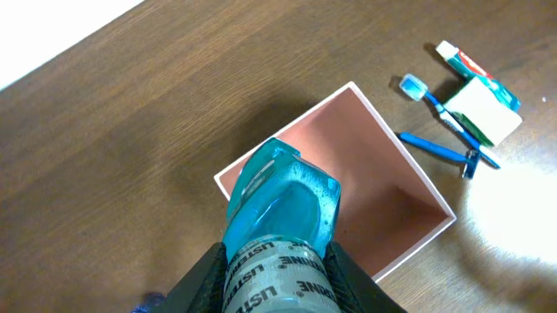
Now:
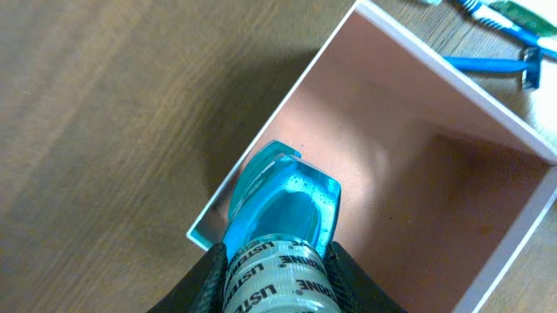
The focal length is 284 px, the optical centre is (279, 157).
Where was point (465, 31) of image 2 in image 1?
[432, 124]
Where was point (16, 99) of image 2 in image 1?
[142, 70]
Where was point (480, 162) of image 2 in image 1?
[415, 212]
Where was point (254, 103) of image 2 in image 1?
[278, 121]
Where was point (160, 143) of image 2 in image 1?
[211, 124]
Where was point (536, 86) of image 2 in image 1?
[470, 177]
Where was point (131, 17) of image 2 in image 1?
[226, 47]
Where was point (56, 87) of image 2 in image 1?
[166, 70]
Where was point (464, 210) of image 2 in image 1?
[391, 239]
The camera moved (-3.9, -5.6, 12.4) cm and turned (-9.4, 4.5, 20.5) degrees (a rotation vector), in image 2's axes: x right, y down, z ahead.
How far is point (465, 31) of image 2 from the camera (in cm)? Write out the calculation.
Match in image 1: (432, 124)
Lens distortion: small
With the camera's turn undone = (432, 124) rotated by (9.4, -4.5, -20.5) degrees = (382, 29)
Shift in x = 382 - 465 = -83 px
Pixels from centre = 382 - 279 = 103 px
Depth = (focal length × move right - pixels from centre × move ahead) / shift = (284 × (-3.9) - 103 × 12.4) / (-83) = (-1107.6 - 1277.2) / (-83) = -2384.8 / (-83) = 28.7 cm
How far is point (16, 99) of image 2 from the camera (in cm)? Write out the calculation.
Match in image 1: (142, 70)
Lens distortion: small
With the camera's turn undone = (142, 70) rotated by (9.4, -4.5, -20.5) degrees = (72, 76)
Shift in x = 72 - 16 = 56 px
Pixels from centre = 72 - 279 = -207 px
Depth = (focal length × move right - pixels from centre × move ahead) / shift = (284 × (-3.9) - (-207) × 12.4) / 56 = (-1107.6 - (-2566.8)) / 56 = 1459.2 / 56 = 26.1 cm
